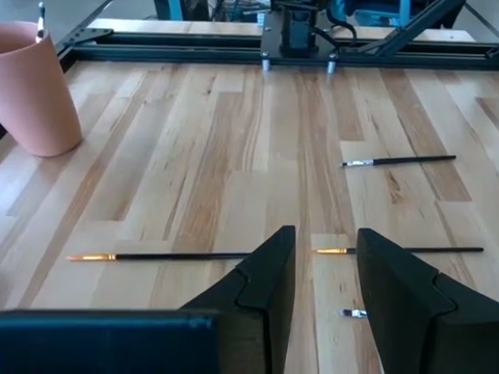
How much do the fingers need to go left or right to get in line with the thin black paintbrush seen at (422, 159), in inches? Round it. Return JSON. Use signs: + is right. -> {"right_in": 5}
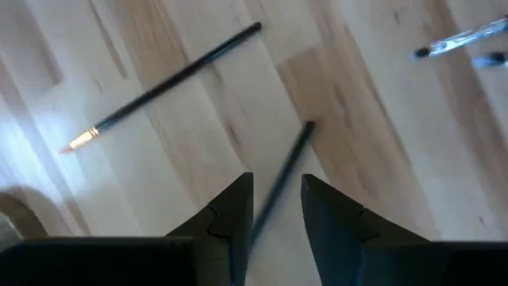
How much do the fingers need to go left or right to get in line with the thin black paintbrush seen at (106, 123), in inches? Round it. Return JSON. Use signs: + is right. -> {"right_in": -4}
